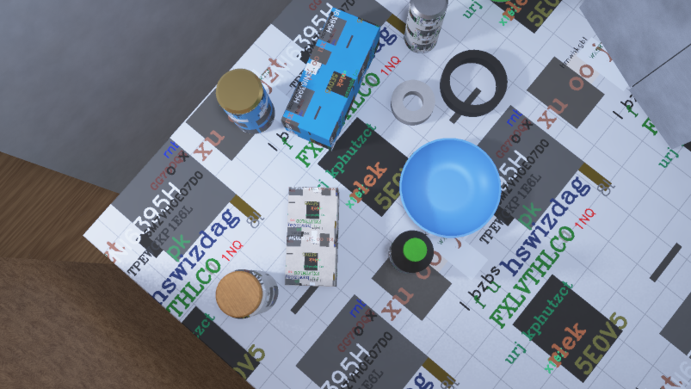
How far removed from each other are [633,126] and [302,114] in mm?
515

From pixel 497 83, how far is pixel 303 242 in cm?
39.0

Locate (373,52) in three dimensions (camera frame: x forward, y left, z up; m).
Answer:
(0.928, -0.043, 0.221)

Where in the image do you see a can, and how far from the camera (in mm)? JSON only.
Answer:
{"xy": [425, 17], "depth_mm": 828}

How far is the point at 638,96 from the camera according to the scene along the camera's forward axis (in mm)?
920

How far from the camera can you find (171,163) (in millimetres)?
945

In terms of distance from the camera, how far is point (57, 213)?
1904mm

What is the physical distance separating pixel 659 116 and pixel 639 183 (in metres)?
0.105

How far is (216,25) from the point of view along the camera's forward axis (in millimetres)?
1383

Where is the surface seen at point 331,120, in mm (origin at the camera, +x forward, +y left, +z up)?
(873, 20, 108)

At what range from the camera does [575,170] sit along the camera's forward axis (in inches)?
36.33

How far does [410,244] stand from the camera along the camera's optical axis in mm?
769

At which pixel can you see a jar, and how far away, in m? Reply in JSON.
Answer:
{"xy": [246, 293], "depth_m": 0.772}

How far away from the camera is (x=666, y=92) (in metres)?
0.854

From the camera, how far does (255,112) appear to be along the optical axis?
846 millimetres

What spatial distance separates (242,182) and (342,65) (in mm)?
237
